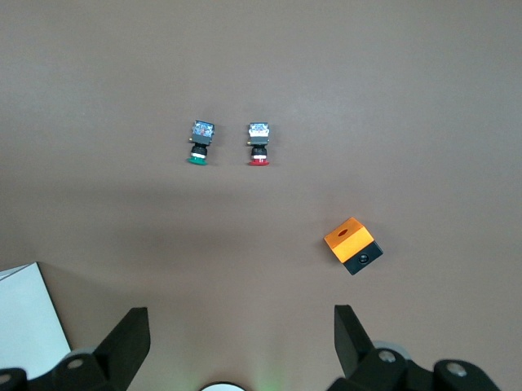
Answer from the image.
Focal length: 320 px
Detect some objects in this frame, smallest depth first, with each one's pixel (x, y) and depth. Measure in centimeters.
- orange and black block: [351, 242], 56.5 cm
- white box: [33, 339], 58.2 cm

